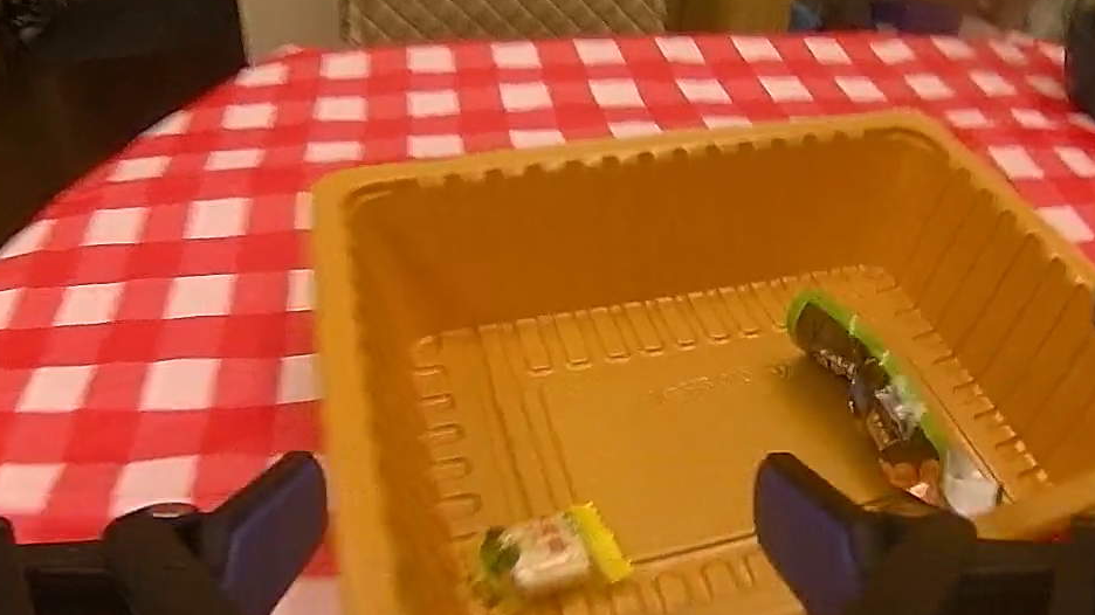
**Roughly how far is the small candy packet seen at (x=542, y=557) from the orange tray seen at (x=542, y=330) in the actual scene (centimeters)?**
roughly 11.9 cm

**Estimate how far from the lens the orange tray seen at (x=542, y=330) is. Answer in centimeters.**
roughly 35.2 cm

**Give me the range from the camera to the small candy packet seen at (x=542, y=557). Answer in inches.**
roughly 9.8 in

